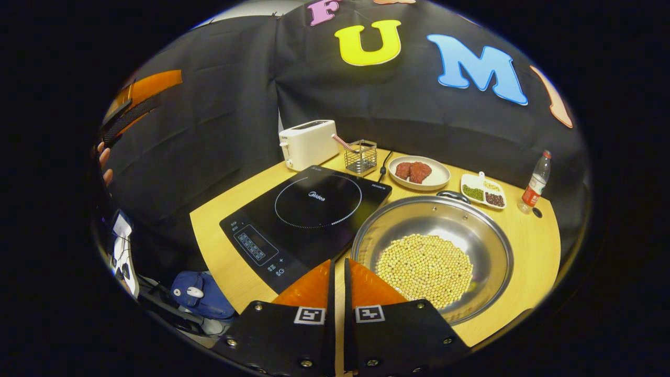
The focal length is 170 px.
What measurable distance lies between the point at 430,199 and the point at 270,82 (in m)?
1.077

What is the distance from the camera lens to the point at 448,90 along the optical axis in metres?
0.378

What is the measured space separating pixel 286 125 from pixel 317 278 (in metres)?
0.980

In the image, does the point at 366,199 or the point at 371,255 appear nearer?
the point at 371,255

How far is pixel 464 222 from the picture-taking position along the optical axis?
0.261m

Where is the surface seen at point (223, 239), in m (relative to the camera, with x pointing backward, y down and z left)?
(-0.323, 0.127, 0.270)

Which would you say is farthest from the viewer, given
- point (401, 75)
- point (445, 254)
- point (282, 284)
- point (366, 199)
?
point (401, 75)

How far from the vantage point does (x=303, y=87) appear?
2.369 feet

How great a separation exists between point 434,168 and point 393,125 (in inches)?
10.11

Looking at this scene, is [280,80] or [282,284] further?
[280,80]

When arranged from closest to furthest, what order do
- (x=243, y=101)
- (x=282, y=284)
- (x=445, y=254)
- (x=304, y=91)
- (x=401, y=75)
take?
(x=282, y=284) < (x=445, y=254) < (x=401, y=75) < (x=304, y=91) < (x=243, y=101)

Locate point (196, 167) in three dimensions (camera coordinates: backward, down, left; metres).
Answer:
(-0.770, -0.176, 0.869)

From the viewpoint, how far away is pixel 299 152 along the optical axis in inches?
20.80

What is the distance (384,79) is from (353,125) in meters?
0.292

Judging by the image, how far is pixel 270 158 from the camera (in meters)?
1.095

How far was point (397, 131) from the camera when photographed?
0.617 meters

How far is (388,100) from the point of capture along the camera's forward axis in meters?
0.558

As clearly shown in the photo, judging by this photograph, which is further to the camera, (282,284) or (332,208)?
(332,208)

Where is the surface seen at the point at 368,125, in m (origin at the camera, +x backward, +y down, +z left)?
(-0.686, -0.333, -0.141)

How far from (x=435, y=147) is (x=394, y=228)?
0.467 metres

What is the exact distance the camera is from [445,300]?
6.52 inches

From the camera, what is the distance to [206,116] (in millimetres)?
713

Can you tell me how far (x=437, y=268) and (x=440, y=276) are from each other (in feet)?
0.061
